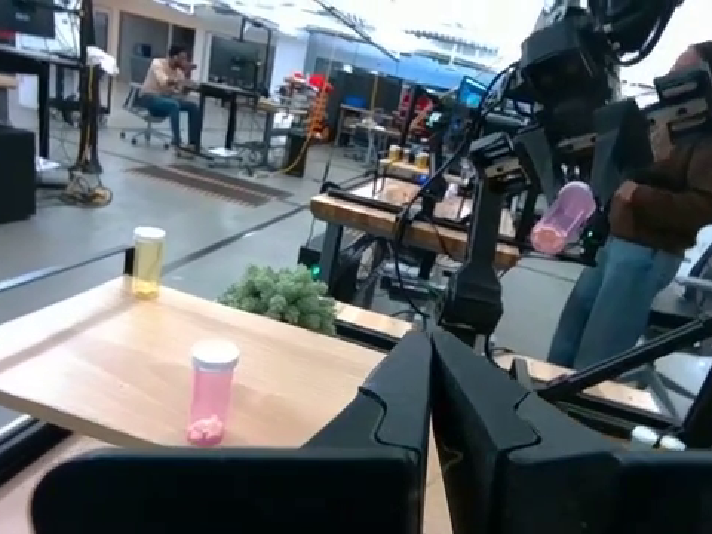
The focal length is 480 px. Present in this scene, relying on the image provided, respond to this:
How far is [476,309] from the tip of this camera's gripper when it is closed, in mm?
581

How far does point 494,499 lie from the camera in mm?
61

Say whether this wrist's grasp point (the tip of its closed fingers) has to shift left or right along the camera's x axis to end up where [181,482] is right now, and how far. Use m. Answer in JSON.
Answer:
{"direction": "left", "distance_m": 0.031}

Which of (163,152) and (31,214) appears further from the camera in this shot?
(163,152)

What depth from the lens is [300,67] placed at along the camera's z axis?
4943 millimetres

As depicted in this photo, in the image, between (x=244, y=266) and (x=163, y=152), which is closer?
(x=244, y=266)

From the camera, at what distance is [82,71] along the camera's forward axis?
372.1cm

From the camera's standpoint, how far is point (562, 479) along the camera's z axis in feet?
0.138

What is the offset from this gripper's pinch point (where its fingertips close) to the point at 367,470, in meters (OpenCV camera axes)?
(-0.018, -0.005, -0.074)

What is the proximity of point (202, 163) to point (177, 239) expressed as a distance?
2350mm

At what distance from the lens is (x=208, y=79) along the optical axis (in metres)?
5.089

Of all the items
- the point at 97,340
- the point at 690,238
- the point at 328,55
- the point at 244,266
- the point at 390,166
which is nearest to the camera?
the point at 97,340

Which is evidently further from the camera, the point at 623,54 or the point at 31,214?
the point at 31,214

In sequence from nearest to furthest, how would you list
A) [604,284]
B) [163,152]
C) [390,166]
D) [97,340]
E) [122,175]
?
[97,340] < [604,284] < [390,166] < [122,175] < [163,152]

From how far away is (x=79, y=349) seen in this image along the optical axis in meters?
0.369

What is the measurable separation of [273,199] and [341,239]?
9.821ft

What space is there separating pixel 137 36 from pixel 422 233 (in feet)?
15.857

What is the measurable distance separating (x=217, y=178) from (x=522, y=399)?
5196 millimetres

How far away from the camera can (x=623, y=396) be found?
2.457 feet

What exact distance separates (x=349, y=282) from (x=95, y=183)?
2518 millimetres

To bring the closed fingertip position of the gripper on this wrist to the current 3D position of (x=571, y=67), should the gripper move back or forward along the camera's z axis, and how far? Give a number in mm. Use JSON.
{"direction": "forward", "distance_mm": 266}

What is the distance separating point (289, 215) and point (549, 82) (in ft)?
13.222

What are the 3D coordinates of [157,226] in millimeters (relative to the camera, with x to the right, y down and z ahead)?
(-1372, -284, 3462)

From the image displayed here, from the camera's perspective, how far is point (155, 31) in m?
5.091

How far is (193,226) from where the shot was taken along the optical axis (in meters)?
3.574

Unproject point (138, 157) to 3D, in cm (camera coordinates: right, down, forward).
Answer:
(-219.1, -110.6, 504.7)

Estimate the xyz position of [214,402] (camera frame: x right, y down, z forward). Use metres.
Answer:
(-0.084, 0.081, 0.293)
